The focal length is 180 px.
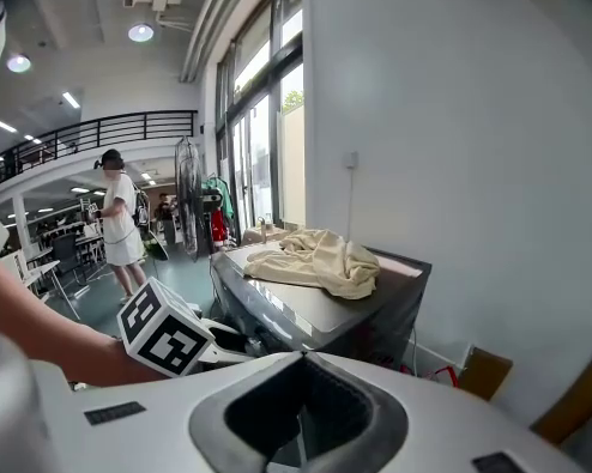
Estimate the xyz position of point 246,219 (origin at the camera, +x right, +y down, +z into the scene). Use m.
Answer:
(-0.858, -0.298, 3.108)

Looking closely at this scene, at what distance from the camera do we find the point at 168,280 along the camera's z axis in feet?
7.487

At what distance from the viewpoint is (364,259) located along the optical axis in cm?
39.2

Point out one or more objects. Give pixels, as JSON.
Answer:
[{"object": "person", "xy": [118, 231]}]

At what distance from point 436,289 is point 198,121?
561.1 centimetres

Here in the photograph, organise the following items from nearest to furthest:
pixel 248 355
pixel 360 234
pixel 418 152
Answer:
pixel 248 355
pixel 418 152
pixel 360 234

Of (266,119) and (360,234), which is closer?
(360,234)

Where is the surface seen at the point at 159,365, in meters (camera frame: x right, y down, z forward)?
(-0.134, 0.118, 0.125)

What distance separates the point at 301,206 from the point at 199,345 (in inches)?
70.65

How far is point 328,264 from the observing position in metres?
0.400

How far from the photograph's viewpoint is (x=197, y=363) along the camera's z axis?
0.510 ft

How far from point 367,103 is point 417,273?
0.879 m

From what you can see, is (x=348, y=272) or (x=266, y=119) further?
(x=266, y=119)

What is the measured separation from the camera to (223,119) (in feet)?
10.718

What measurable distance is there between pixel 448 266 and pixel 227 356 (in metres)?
0.849

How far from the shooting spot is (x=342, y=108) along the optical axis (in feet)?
3.025

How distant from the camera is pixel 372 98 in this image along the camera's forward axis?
769 mm

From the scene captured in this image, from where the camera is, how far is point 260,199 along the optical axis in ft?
8.491
